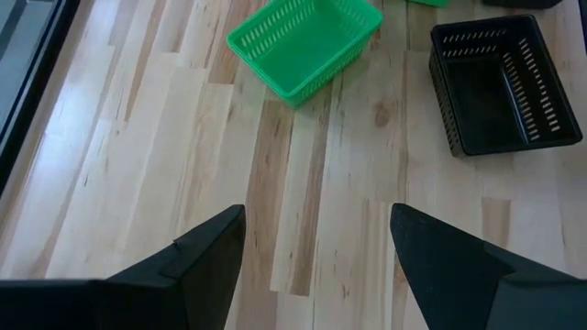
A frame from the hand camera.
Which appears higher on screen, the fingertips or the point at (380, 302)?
The fingertips.
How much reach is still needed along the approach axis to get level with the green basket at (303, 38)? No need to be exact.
Roughly 0.35 m.
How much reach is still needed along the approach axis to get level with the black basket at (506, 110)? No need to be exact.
Roughly 0.27 m.
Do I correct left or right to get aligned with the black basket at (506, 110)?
right
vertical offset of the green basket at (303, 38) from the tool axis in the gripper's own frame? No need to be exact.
Up: 0.08 m.
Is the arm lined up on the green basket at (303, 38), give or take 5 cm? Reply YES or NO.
NO
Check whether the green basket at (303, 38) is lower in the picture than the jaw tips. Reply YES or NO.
NO.
